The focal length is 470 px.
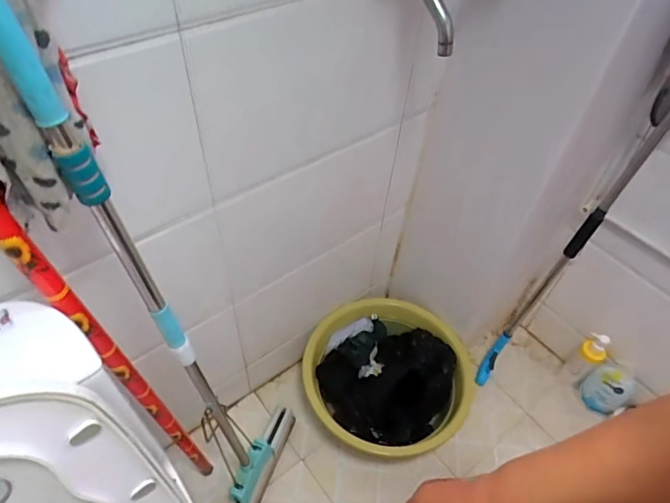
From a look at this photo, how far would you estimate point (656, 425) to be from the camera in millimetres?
359

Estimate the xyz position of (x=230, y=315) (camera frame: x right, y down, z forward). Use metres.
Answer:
(-0.265, 0.162, 1.177)

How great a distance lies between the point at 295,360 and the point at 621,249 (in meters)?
1.005

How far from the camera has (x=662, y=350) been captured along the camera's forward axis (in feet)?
4.254

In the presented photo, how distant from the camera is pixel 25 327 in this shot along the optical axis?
1.941 ft

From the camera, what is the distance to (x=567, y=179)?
1.349 m

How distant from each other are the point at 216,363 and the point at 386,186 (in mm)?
676

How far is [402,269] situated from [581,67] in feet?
2.699

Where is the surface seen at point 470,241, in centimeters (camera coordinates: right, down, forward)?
(45.7, -3.4, 157.5)

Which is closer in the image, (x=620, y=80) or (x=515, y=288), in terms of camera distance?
(x=620, y=80)

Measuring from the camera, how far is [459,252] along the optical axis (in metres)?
1.609

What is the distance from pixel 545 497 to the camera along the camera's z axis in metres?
0.386

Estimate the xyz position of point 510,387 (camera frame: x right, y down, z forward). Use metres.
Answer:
(0.575, 0.445, 1.527)

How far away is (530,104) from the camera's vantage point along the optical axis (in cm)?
115.1

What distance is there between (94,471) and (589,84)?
123.2 cm

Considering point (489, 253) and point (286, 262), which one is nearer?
point (286, 262)

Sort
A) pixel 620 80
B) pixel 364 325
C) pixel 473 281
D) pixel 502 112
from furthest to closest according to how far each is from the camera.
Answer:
1. pixel 473 281
2. pixel 364 325
3. pixel 502 112
4. pixel 620 80

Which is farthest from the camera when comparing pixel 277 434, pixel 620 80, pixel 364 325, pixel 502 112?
pixel 364 325

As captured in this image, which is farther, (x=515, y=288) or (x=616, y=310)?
(x=515, y=288)

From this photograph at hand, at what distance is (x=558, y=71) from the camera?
41.79 inches

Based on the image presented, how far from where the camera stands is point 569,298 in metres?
1.382

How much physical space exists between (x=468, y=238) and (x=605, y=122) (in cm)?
53.8

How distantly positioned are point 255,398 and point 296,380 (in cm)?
15.9
